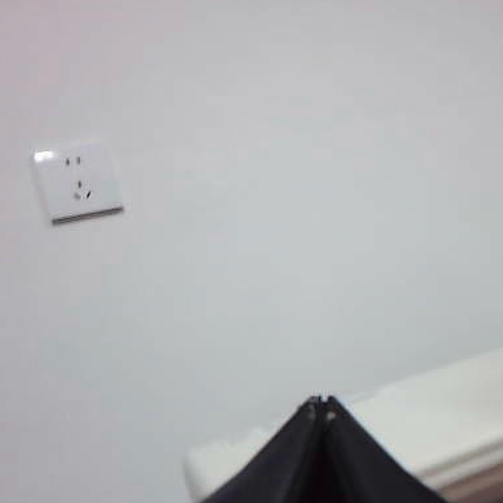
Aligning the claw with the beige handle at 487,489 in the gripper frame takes 7.6 cm right and 11.0 cm down.
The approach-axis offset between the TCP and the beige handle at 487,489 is 12.3 cm.
